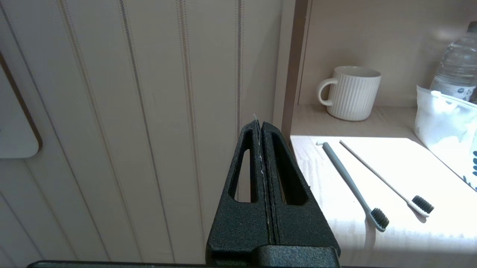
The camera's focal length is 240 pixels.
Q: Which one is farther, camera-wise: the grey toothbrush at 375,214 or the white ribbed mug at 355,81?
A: The white ribbed mug.
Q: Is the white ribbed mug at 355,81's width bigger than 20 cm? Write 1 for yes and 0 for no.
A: 0
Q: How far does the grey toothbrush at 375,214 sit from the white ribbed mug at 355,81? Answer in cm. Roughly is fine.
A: 28 cm.
